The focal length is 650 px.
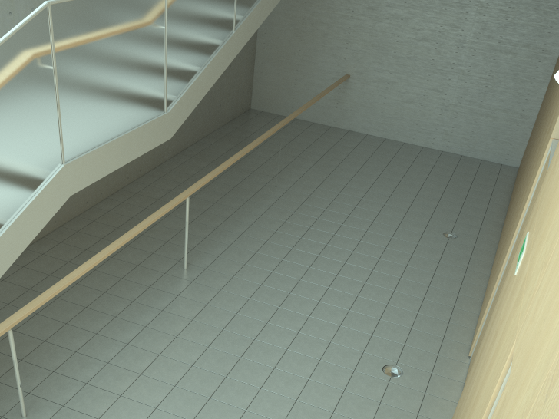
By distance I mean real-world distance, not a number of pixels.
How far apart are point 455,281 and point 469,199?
2.58 meters

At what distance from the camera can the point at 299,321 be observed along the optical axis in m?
6.36

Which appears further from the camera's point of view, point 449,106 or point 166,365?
point 449,106

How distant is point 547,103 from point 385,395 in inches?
188

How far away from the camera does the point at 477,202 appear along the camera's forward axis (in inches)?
383

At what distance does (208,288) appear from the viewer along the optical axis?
672cm

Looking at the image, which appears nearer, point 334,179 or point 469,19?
point 334,179

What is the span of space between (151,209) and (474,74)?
5.68 metres

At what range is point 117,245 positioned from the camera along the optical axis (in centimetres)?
553

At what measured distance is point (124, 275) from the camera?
22.2 ft

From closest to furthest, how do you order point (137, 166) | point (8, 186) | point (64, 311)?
1. point (8, 186)
2. point (64, 311)
3. point (137, 166)

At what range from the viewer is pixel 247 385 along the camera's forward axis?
17.5 feet

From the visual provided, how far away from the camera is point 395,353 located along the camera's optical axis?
6035 millimetres

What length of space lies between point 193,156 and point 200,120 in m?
0.77

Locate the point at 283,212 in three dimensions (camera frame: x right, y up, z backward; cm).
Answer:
(5, -6, -865)

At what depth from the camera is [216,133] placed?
11175mm

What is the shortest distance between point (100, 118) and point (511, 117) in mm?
7698

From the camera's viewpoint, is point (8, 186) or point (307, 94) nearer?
point (8, 186)

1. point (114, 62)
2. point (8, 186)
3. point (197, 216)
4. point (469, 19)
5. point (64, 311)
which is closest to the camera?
point (8, 186)

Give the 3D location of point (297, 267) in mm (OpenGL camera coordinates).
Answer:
(202, -634, -7361)

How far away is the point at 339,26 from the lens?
38.1 ft

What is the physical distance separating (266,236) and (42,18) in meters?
4.03

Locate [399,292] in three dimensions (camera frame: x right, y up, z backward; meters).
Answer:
(1.29, -0.88, -7.10)
